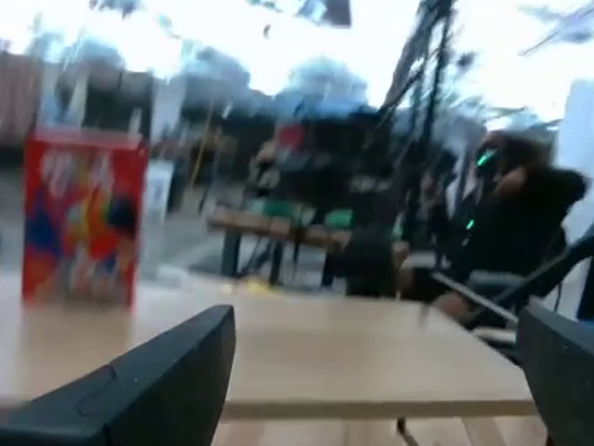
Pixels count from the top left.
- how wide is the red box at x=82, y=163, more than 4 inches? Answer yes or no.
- no
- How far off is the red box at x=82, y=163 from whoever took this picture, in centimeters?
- Looks like 31.3 centimeters.
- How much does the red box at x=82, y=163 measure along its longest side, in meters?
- My estimate is 0.118 meters.
